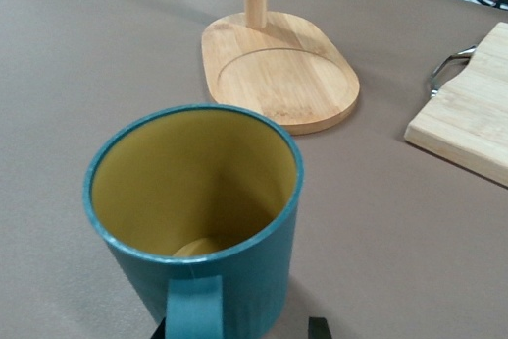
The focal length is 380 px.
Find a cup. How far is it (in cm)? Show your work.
Pixel: (191, 192)
Edge pixels: (154, 114), (272, 326)
Size in the image = √((272 - 154)² + (326 - 114)²) = 243 px
True size ≈ 10.6 cm
Distance = focal length · true size / size in the image = 380 · 10.6 / 243 = 16.6 cm
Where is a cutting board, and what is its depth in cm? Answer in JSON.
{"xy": [503, 119], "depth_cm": 30.1}
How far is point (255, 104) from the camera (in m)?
0.32
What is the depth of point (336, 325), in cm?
20.5
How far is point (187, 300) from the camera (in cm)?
11.3
